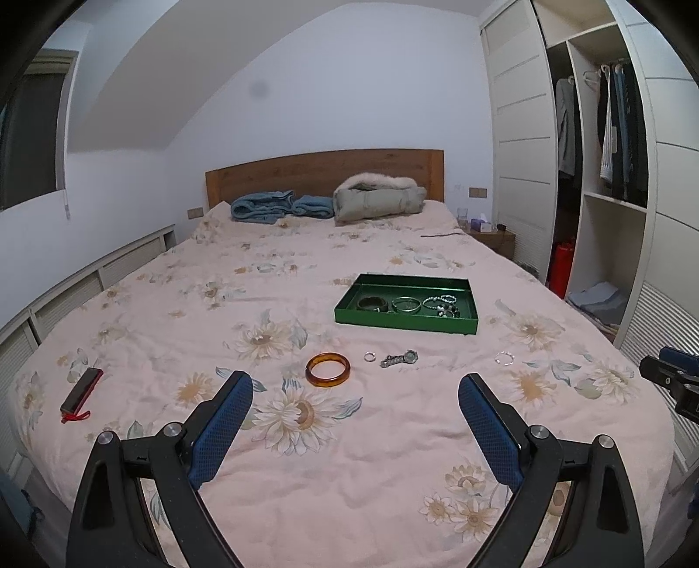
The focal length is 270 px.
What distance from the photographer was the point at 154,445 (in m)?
0.05

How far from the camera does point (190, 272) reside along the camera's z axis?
96.6 cm

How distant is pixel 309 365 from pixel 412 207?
1273 millimetres

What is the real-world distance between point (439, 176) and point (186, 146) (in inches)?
81.82

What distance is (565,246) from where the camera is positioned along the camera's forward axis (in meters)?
1.30

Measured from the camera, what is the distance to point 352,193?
1.50m

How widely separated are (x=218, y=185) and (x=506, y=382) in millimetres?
2216

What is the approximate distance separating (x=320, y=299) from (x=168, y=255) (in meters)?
1.11

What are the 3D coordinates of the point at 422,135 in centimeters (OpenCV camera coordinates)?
(49.9, -121.4, 170.4)

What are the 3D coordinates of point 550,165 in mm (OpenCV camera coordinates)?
(1146, -779, 1131)

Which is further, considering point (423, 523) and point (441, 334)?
point (441, 334)

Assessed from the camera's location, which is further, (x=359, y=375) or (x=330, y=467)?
(x=359, y=375)

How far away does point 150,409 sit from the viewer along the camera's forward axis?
0.33 meters

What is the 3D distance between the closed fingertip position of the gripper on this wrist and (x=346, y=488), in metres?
0.22

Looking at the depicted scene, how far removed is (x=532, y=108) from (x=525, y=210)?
728 millimetres

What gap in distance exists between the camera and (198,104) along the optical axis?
1489 millimetres

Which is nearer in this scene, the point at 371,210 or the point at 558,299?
the point at 558,299

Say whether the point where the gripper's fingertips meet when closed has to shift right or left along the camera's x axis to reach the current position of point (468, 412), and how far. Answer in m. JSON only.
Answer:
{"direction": "right", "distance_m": 0.048}

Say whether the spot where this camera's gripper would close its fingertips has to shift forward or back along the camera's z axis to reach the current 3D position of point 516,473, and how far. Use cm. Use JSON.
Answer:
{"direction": "back", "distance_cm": 7.6}

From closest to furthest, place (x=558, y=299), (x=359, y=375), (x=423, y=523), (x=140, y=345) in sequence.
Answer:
(x=423, y=523) → (x=359, y=375) → (x=140, y=345) → (x=558, y=299)

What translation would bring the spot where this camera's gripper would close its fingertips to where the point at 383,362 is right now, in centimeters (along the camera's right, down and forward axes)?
(4.8, 7.5, 31.7)

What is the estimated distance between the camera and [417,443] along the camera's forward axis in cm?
29.8

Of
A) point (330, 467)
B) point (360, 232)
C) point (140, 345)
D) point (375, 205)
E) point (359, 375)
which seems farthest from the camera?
point (375, 205)

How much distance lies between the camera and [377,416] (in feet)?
1.13

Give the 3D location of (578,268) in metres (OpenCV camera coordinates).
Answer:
(1.295, -0.174, 1.166)

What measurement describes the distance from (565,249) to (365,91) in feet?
5.74

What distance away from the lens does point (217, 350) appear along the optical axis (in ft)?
1.59
